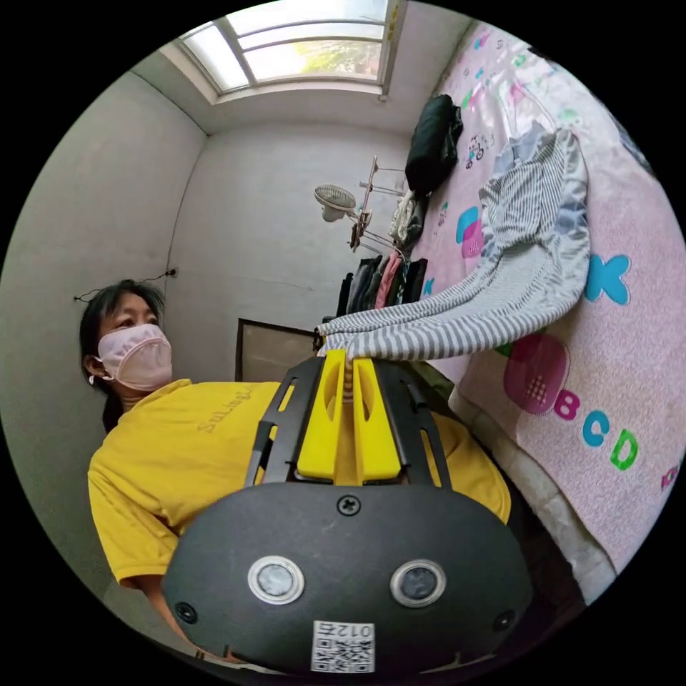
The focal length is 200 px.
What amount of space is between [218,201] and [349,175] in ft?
5.390

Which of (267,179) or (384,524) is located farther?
(267,179)

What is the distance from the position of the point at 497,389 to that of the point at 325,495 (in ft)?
1.452

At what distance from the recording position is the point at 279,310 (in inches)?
89.34

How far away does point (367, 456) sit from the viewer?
0.204 feet

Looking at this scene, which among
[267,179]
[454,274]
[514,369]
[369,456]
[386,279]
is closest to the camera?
[369,456]

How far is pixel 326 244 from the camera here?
2084 millimetres

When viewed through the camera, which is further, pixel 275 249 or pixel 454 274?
pixel 275 249

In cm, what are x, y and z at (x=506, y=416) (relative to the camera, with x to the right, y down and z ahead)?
(31.5, 13.1, 29.3)

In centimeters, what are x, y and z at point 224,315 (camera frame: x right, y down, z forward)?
(-149.1, -41.2, 224.7)

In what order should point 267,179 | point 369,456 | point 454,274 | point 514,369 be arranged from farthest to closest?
point 267,179
point 454,274
point 514,369
point 369,456

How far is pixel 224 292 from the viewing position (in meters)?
2.165

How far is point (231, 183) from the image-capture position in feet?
5.758

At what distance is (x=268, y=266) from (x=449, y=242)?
1.983 metres

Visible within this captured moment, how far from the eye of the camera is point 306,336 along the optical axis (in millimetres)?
2404

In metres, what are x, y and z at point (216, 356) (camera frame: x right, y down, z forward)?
(-1.711, 0.117, 2.400)

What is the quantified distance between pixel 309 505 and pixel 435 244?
3.555ft

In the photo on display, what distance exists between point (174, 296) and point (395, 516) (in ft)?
10.575

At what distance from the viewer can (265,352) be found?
2.445 m

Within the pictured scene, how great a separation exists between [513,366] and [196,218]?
3215mm

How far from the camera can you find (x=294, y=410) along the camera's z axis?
78 mm

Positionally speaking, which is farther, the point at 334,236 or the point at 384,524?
the point at 334,236

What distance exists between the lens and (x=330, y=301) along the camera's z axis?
7.459 feet
